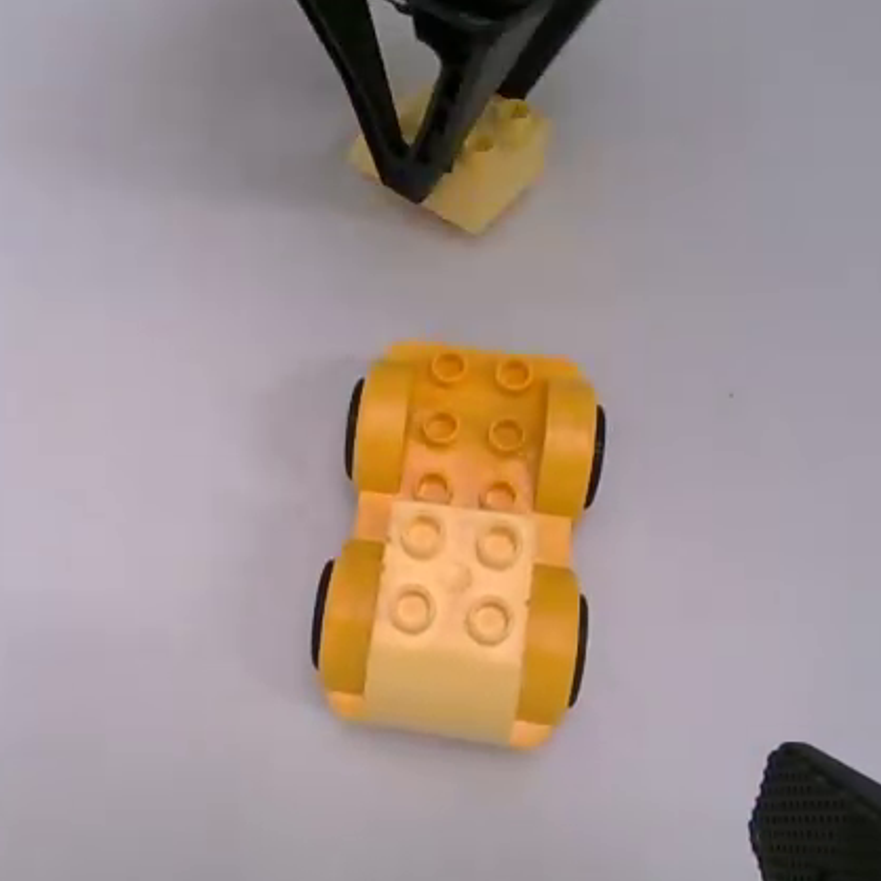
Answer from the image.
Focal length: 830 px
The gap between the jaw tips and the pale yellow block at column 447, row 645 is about seventy-six millimetres.
